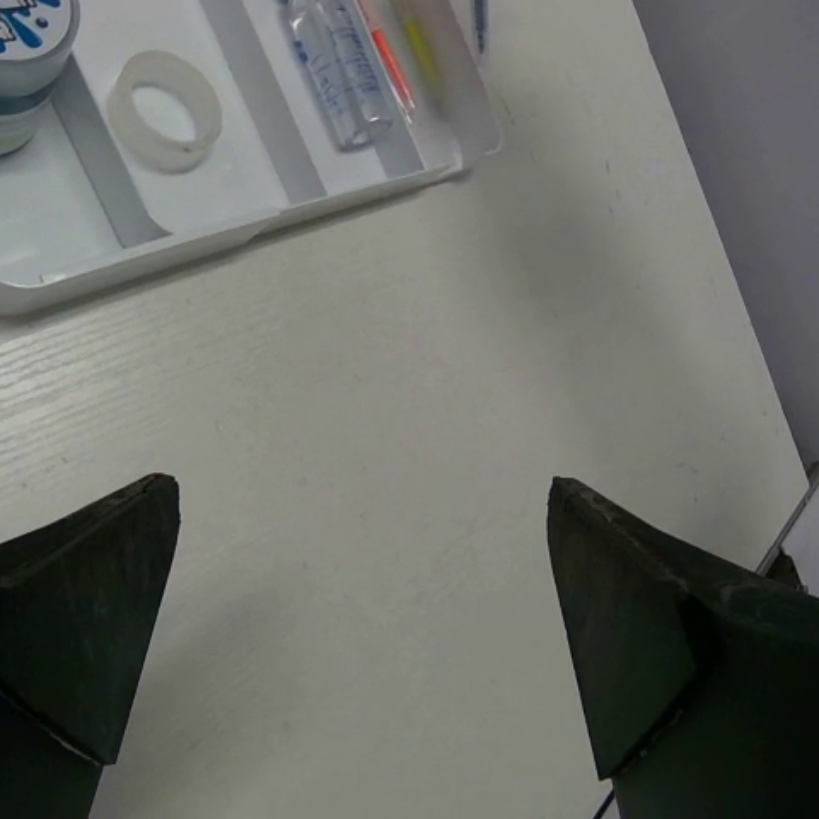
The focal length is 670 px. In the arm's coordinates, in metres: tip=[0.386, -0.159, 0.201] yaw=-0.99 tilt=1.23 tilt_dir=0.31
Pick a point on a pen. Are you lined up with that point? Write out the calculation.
Pen: pixel (386, 52)
Spot straight below the gripper: (112, 537)
Offset right in the image ≈ 0.132 m
Offset up in the image ≈ 0.316 m
Image right, in the arm's axes = (cos(yaw), sin(yaw)) = (cos(-0.99), sin(-0.99)) = (0.549, -0.836)
Image up, in the arm's axes = (-sin(yaw), cos(yaw)) = (0.836, 0.549)
Move = offset right × image right + offset up × image up = 0.132 × (0.549, -0.836) + 0.316 × (0.836, 0.549) = (0.337, 0.063) m
Goal = tip + move = (0.386, -0.159) + (0.337, 0.063) = (0.723, -0.096) m
Length of the move = √(0.337² + 0.063²) = 0.343 m
Lined up (within 0.02 m)? 0.343 ≥ 0.02, so no
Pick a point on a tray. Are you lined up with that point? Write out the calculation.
Tray: pixel (52, 222)
Spot straight below the gripper: (112, 537)
Offset right in the image ≈ -0.043 m
Offset up in the image ≈ 0.135 m
Image right, in the arm's axes = (cos(yaw), sin(yaw)) = (cos(-0.99), sin(-0.99)) = (0.549, -0.836)
Image up, in the arm's axes = (-sin(yaw), cos(yaw)) = (0.836, 0.549)
Move = offset right × image right + offset up × image up = -0.043 × (0.549, -0.836) + 0.135 × (0.836, 0.549) = (0.089, 0.110) m
Goal = tip + move = (0.386, -0.159) + (0.089, 0.110) = (0.475, -0.049) m
Length of the move = √(0.089² + 0.110²) = 0.141 m
Lined up (within 0.02 m)? 0.141 ≥ 0.02, so no
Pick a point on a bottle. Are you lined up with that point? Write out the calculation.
Bottle: pixel (330, 43)
Spot straight below the gripper: (112, 537)
Offset right in the image ≈ 0.081 m
Offset up in the image ≈ 0.282 m
Image right, in the arm's axes = (cos(yaw), sin(yaw)) = (cos(-0.99), sin(-0.99)) = (0.549, -0.836)
Image up, in the arm's axes = (-sin(yaw), cos(yaw)) = (0.836, 0.549)
Move = offset right × image right + offset up × image up = 0.081 × (0.549, -0.836) + 0.282 × (0.836, 0.549) = (0.280, 0.087) m
Goal = tip + move = (0.386, -0.159) + (0.280, 0.087) = (0.666, -0.072) m
Length of the move = √(0.280² + 0.087²) = 0.293 m
Lined up (within 0.02 m)? 0.293 ≥ 0.02, so no
